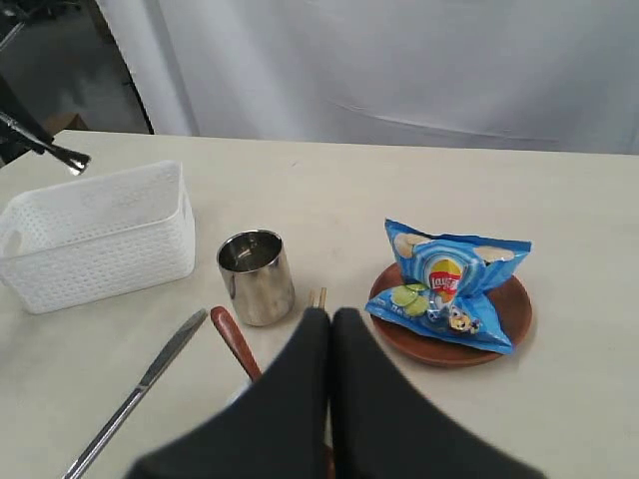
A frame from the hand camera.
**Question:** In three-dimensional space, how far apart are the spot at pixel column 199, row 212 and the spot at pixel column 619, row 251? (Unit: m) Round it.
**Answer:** They're about 0.52 m apart.

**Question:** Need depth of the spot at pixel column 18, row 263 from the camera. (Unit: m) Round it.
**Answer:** Estimated at 0.53 m.

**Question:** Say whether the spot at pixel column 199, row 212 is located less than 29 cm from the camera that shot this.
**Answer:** No

